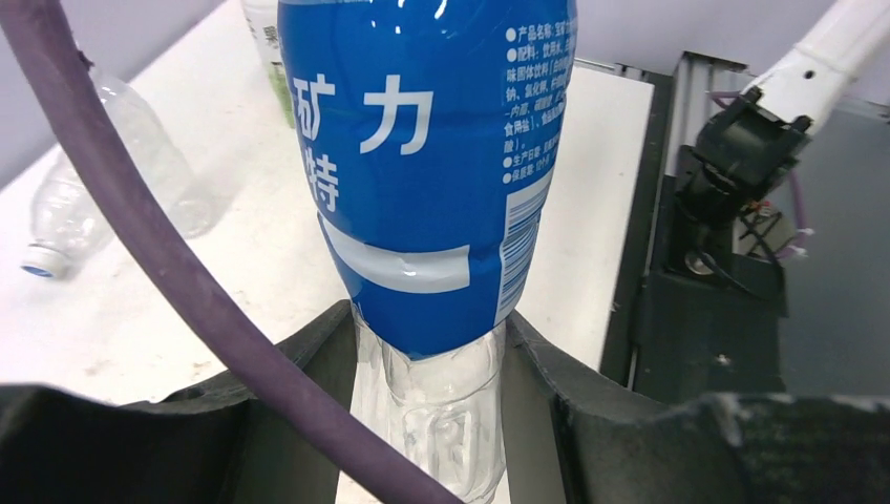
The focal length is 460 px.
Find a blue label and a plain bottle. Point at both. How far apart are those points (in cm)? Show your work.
Blue label: at (427, 79), depth ≈ 7.1 cm
Plain bottle: at (72, 231), depth ≈ 46.8 cm
Difference in the image plane ≈ 38.4 cm
Depth difference = 46.8 - 7.1 = 39.7 cm
Straight-line distance = √(difference in the image plane² + depth difference²) = √(38.4² + 39.7²) = 55.2 cm
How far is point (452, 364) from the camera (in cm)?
11.4
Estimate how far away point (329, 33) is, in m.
0.072
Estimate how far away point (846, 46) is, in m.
0.350
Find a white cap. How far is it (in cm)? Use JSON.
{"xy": [44, 263], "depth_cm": 43.8}
